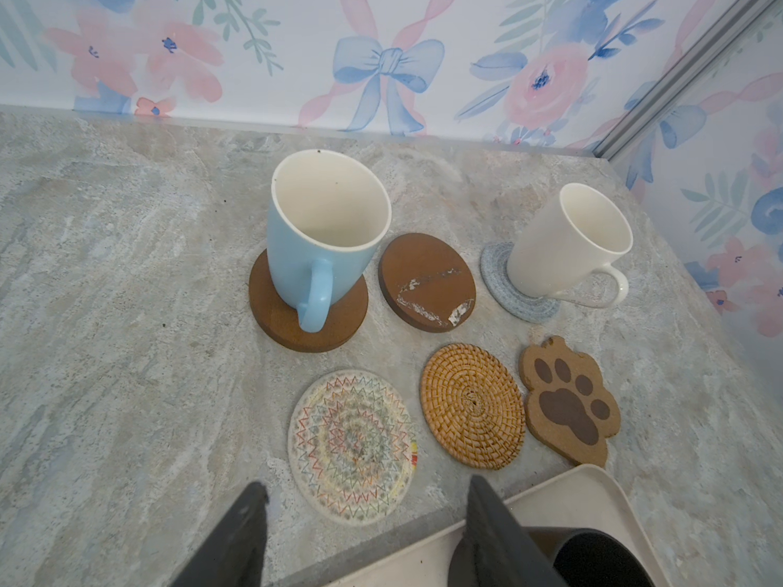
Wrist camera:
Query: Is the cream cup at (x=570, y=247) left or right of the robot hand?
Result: Right.
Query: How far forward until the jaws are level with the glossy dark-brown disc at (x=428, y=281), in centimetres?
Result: 27.3 centimetres.
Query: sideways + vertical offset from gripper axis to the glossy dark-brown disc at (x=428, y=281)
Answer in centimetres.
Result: Right by 7.4 centimetres; down by 6.4 centimetres.
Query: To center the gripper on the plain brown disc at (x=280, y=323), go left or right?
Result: Left.
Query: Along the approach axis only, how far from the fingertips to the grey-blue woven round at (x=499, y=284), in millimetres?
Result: 306 millimetres.
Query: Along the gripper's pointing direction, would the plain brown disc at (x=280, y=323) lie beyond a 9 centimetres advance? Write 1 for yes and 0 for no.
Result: 1
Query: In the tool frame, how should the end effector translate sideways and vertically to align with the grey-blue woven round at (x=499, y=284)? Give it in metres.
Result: Right by 0.163 metres; down by 0.083 metres.
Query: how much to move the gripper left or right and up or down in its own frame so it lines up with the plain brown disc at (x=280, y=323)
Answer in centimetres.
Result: Left by 6.4 centimetres; down by 6.4 centimetres.
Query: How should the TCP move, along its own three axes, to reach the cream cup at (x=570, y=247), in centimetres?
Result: Right by 20.0 centimetres; down by 2.2 centimetres; forward by 25.2 centimetres.
